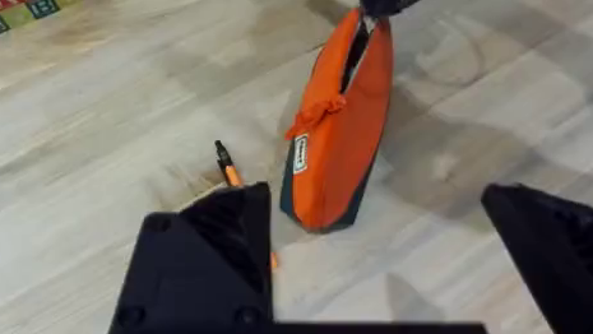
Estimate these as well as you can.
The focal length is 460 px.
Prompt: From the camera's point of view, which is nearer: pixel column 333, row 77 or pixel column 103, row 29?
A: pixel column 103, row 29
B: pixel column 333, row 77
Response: B

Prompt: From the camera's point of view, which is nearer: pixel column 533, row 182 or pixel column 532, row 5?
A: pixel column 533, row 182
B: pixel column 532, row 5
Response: A

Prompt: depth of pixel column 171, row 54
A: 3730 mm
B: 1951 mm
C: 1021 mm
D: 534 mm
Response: D

